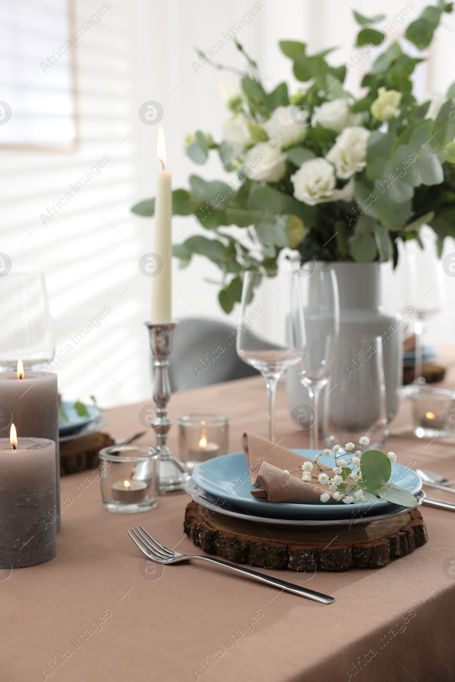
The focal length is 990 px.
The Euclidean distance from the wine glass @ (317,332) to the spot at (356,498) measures 33.7 cm.
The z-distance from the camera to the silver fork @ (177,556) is 100.2 cm.
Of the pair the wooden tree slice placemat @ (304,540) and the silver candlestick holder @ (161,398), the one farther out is the silver candlestick holder.
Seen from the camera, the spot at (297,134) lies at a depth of 143.1 cm.
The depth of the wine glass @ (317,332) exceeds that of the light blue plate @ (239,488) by 19.1 cm.
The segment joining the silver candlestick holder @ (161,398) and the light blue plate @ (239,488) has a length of 21.4 cm.
